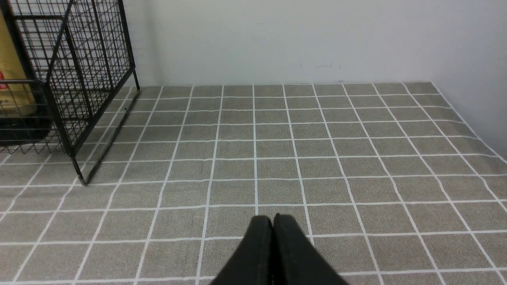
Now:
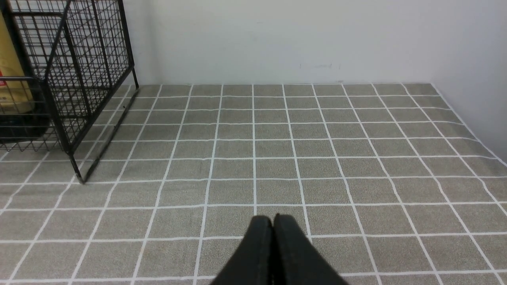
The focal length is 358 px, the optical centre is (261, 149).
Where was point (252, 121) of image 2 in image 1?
[253, 121]
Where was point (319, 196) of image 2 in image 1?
[320, 196]
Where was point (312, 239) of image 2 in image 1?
[313, 238]
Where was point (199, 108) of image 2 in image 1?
[200, 109]
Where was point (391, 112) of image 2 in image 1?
[391, 111]
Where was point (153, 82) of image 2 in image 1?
[154, 84]
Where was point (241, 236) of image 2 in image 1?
[242, 237]
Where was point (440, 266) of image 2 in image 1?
[441, 265]
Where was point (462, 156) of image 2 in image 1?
[463, 154]
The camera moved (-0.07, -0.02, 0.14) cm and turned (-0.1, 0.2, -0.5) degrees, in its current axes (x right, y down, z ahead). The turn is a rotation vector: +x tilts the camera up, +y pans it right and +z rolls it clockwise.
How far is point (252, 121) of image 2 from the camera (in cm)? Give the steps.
Match in image 1: (253, 121)
Lens distortion: small
Corrected for the turn = (253, 121) rotated by (0.1, -0.2, 0.5) degrees = (252, 120)
Parallax in y = 120 − 121 = -1 px, too small to triangulate
Depth ≈ 49.3 cm
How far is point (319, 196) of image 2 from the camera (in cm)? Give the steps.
Match in image 1: (320, 196)
Lens distortion: small
Corrected for the turn = (320, 196) rotated by (0.1, -0.2, 0.5) degrees = (318, 196)
Parallax in x = 318 − 319 = -1 px, too small to triangulate
Depth ≈ 36.9 cm
